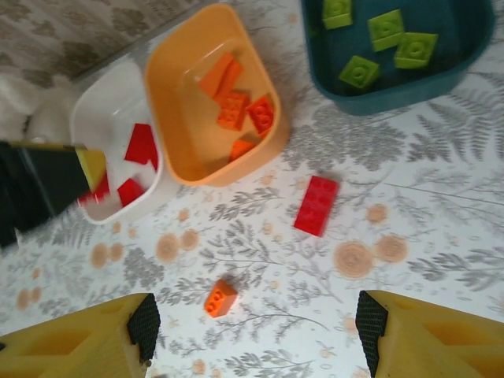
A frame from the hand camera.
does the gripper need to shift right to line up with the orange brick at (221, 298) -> no
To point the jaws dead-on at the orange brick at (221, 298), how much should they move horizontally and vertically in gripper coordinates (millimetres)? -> left by 38 millimetres; down by 196 millimetres
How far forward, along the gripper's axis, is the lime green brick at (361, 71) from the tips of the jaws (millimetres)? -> 299 millimetres
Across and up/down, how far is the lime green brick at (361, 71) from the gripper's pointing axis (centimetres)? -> right by 12 centimetres; up by 5 centimetres
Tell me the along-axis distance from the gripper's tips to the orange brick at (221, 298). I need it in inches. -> 8 inches
